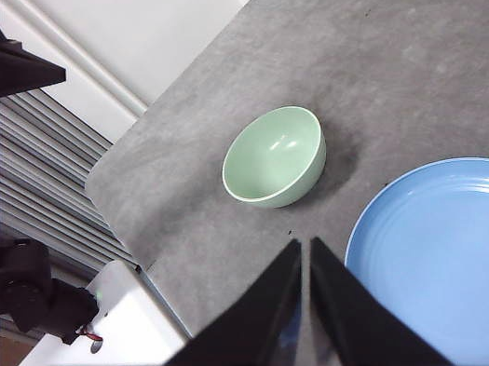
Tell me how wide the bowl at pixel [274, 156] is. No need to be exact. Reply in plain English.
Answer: Edge to edge, the bowl at pixel [274, 156] spans 13cm.
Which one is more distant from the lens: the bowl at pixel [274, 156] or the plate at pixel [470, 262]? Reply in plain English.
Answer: Comparing the plate at pixel [470, 262] and the bowl at pixel [274, 156], the more distant object is the bowl.
